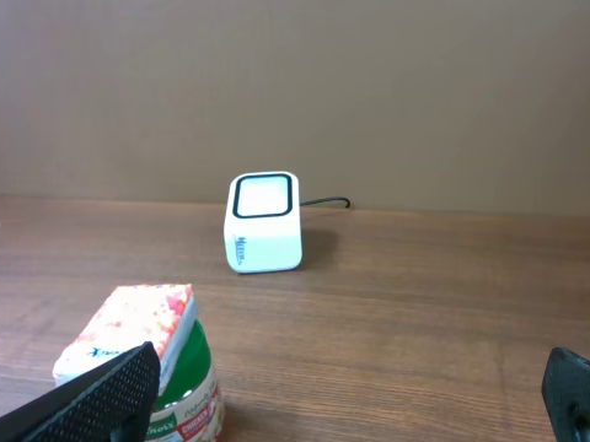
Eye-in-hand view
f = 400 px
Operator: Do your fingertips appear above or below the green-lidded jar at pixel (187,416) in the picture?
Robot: above
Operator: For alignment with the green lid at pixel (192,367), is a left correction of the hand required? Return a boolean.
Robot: true
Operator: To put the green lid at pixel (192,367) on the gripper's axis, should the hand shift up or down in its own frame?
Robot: down
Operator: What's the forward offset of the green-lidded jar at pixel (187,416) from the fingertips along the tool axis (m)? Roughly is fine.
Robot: 0.10 m
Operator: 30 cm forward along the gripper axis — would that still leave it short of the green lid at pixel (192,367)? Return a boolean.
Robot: false
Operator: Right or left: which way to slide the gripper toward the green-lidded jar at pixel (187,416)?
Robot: left
